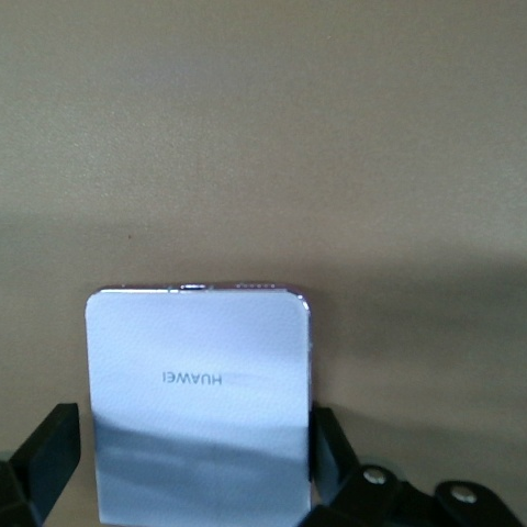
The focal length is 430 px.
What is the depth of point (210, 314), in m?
0.139
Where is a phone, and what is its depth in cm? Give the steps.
Location: (197, 373)
Endpoints: (91, 406), (311, 406)
Size in the image = 311 - 91 = 220 px
Real size ≈ 7.4 cm
Depth = focal length * real size / size in the image = 430 * 7.4 / 220 = 14.5 cm
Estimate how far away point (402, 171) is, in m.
0.141
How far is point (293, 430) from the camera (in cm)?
13.9
